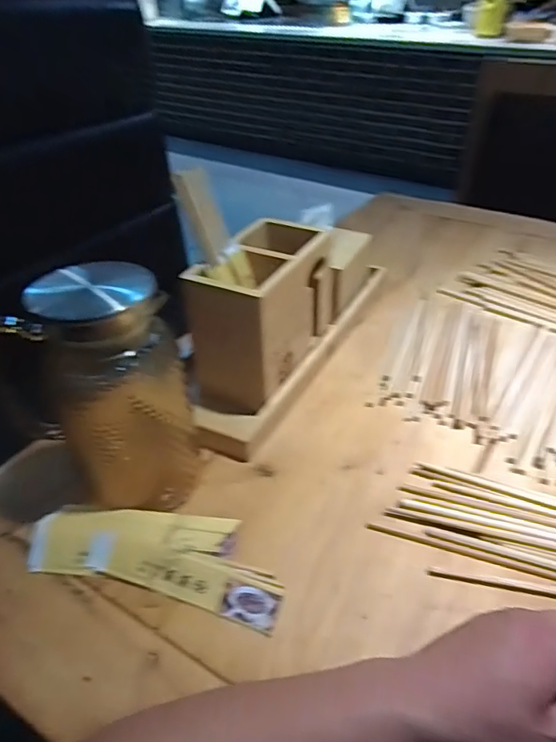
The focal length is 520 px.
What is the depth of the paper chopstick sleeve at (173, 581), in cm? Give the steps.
Edge pixels: (92, 540), (280, 609)
True size ≈ 15.9 cm
Size in pixels = √((280 - 92)² + (609 - 540)²) = 200 px
Depth = focal length × true size / size in pixels = 520 × 15.9 / 200 = 41.3 cm
